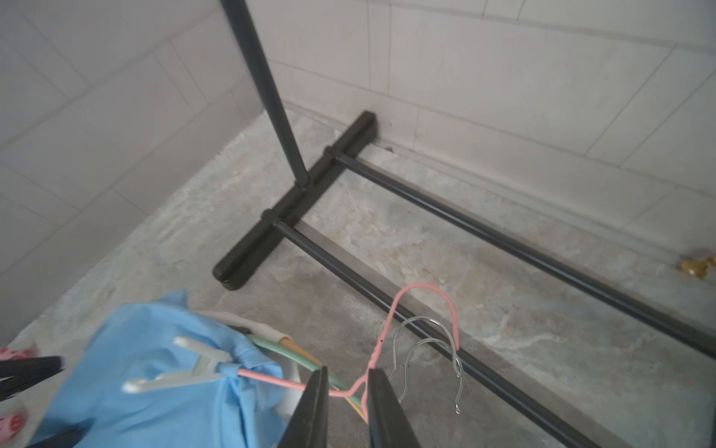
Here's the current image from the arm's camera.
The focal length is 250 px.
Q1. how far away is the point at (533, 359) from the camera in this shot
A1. about 29.9 cm

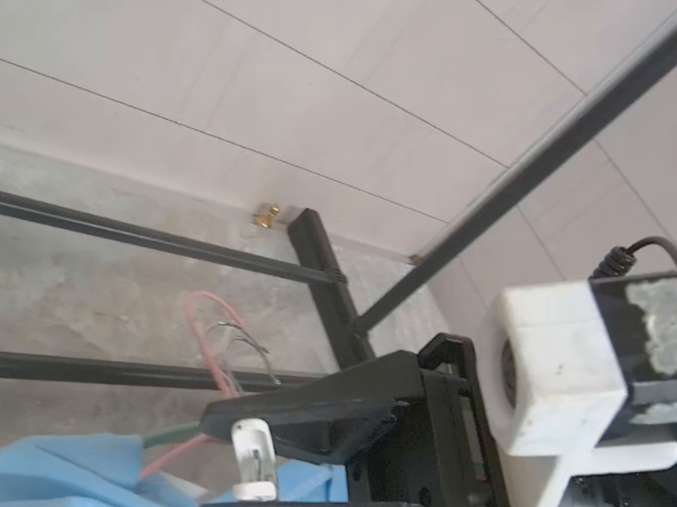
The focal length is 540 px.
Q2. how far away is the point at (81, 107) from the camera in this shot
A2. about 55.2 cm

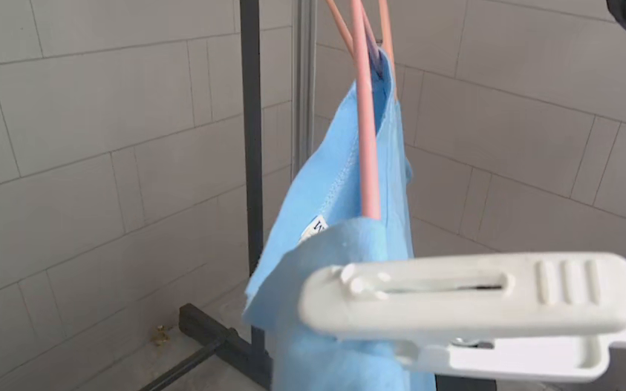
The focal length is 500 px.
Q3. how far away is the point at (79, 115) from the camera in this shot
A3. about 72.2 cm

